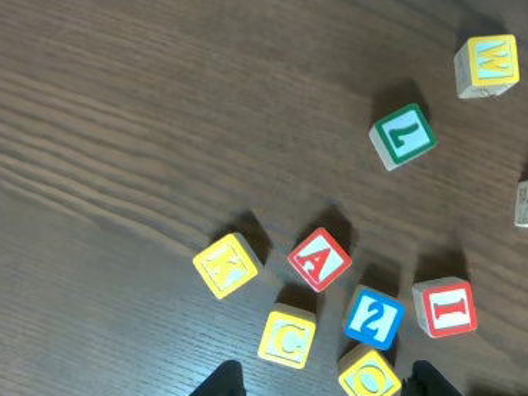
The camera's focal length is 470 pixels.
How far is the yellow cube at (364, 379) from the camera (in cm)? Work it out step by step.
True size ≈ 3.1 cm
Endpoints: (348, 392), (387, 361)
Size in pixels = sqrt((387 - 348)^2 + (392 - 361)^2) = 50 px
Distance from the camera = focal length * true size / size in pixels = 470 * 3.1 / 50 = 29.1 cm
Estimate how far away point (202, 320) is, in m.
0.313
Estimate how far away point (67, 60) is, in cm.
31.3
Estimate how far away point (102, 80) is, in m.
0.313
